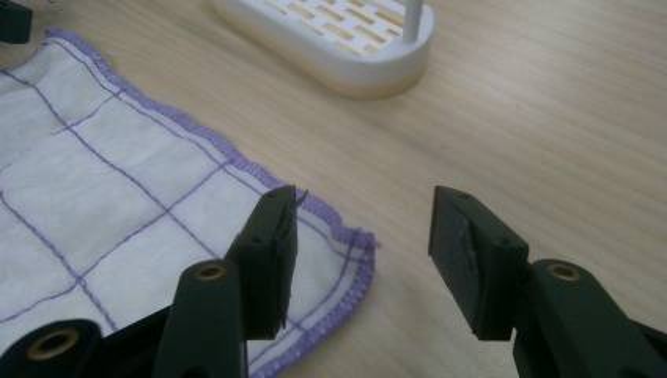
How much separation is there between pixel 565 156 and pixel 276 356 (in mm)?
155

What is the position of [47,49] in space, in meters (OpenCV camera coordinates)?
(-0.192, -0.094, 0.228)

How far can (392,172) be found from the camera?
6.40 inches

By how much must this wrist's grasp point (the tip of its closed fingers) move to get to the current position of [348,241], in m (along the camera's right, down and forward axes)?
(-0.002, 0.016, 0.034)

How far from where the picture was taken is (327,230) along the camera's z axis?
150 mm

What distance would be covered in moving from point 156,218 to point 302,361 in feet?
0.307

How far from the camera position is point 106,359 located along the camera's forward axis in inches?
2.22

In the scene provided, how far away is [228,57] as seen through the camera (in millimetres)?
211

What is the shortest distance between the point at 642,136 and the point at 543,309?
156 mm

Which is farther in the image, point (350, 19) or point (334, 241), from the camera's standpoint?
point (350, 19)

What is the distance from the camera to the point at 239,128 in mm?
183

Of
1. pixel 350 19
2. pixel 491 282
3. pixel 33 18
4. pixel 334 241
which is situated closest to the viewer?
pixel 491 282

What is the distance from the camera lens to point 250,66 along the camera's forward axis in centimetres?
20.6

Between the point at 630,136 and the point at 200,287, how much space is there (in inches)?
7.83

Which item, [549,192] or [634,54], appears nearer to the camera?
[549,192]

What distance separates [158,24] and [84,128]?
9.2cm

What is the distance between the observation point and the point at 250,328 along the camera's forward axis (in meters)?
0.073

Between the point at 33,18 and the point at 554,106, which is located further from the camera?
the point at 33,18

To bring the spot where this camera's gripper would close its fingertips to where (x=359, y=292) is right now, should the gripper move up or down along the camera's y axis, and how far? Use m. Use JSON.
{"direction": "down", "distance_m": 0.034}

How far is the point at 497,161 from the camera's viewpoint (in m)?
0.161

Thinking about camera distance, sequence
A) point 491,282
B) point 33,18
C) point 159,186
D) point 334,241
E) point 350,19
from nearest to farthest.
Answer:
1. point 491,282
2. point 334,241
3. point 159,186
4. point 350,19
5. point 33,18

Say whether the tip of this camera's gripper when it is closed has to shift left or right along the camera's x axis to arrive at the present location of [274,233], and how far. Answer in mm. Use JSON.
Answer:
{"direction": "left", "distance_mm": 22}

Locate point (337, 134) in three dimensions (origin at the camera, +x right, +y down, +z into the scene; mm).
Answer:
(2, -28, 176)

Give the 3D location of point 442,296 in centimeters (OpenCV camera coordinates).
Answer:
(4.3, 4.2, 13.3)

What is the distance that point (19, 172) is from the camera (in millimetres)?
179

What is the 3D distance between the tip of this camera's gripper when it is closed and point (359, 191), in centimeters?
4.7
